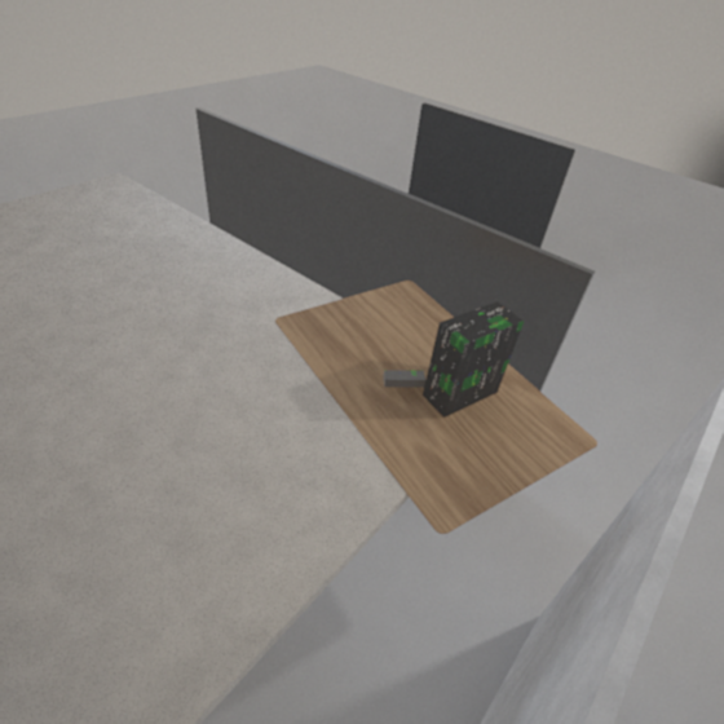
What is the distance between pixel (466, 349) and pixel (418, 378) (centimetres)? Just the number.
19.5
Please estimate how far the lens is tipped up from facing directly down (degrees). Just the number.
48
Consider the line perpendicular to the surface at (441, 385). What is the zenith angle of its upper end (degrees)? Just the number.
90
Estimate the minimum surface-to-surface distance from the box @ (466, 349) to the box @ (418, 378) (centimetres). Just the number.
1.8
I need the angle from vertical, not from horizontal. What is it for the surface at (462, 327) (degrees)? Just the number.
90
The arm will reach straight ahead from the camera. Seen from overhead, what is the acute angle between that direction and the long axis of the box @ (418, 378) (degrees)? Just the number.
82
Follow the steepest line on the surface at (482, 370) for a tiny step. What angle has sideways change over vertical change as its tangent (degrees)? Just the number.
0
